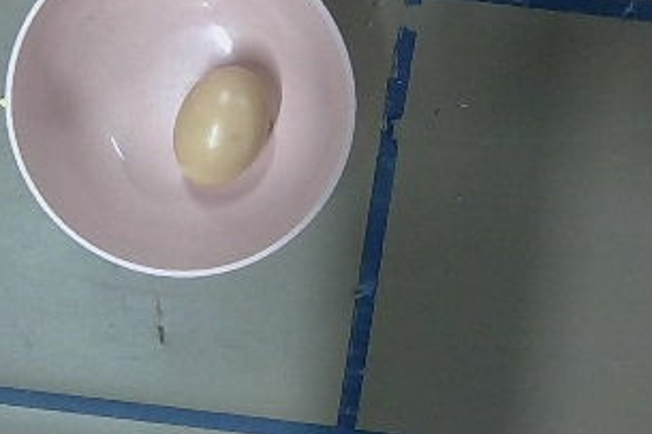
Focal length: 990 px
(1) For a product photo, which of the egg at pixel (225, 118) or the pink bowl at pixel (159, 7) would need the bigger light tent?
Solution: the pink bowl
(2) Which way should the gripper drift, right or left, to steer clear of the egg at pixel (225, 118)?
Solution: right
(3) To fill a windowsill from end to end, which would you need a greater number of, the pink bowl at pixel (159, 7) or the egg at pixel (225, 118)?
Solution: the egg
